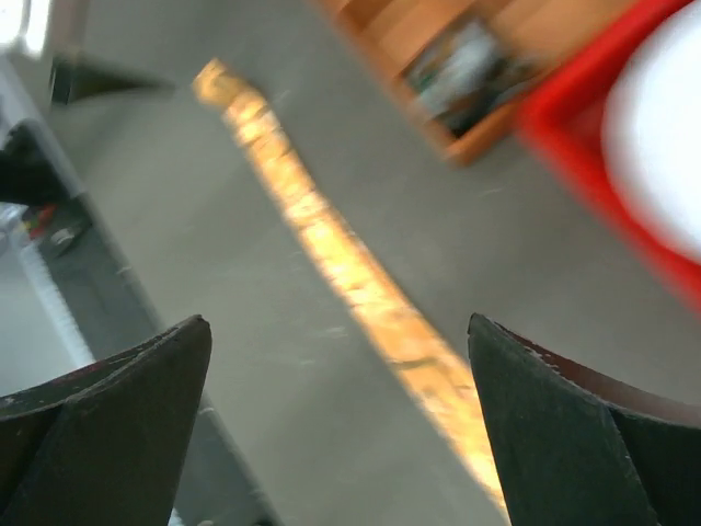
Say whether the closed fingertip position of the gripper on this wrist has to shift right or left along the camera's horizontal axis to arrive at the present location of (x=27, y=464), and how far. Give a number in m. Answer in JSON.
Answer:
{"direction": "left", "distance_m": 0.044}

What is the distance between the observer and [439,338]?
387 millimetres

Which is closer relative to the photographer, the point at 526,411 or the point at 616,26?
the point at 526,411

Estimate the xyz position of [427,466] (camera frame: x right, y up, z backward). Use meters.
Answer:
(0.071, -0.182, -0.390)

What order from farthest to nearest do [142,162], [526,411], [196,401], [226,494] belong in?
[142,162], [226,494], [196,401], [526,411]

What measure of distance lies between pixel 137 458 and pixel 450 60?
0.32 m

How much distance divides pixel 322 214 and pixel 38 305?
1.422 feet

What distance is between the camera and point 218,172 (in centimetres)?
47.8

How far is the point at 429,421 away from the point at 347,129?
0.29 metres

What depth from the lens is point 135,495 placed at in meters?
0.10

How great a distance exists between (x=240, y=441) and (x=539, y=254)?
35.8 centimetres

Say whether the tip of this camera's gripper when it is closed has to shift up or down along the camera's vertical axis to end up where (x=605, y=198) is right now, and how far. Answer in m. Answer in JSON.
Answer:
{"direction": "up", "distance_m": 0.063}

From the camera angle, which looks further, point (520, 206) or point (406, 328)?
point (406, 328)

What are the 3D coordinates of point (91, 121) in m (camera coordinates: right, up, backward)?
(-0.336, 0.189, -0.551)

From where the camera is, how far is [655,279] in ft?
1.07

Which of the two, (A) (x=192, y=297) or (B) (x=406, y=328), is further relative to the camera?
(A) (x=192, y=297)

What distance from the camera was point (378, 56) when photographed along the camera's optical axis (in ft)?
1.32

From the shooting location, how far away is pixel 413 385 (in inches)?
15.56

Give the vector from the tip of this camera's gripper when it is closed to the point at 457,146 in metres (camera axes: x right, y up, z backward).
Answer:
(0.088, 0.115, -0.189)

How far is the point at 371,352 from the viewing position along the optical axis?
411 mm

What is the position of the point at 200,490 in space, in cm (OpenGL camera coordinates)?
(-16.8, -25.1, -47.7)

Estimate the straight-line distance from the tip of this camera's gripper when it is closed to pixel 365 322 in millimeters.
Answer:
266

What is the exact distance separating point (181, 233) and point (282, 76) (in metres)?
0.21

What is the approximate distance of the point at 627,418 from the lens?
0.225 feet

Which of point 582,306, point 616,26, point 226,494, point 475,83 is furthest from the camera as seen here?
point 226,494

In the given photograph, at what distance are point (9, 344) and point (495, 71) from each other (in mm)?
696

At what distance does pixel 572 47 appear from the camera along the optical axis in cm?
33.3
